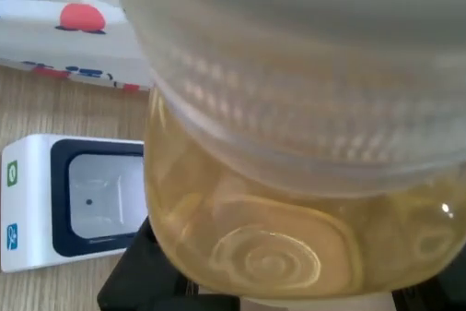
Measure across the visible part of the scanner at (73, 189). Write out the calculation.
Physical span ≈ 9.3 cm
Edges: (73, 137), (73, 261)
Apparent span = 261 − 137 = 124 px
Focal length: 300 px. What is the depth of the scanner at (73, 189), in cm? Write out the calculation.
Distance from the camera = focal length × physical span ÷ apparent span = 300 × 9.3 ÷ 124 = 22.5 cm
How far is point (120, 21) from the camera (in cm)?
22.2
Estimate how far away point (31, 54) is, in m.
0.218
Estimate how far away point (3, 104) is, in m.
0.248
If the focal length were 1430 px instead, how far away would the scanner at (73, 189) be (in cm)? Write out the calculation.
Distance from the camera = focal length × physical span ÷ apparent span = 1430 × 9.3 ÷ 124 = 107.3 cm
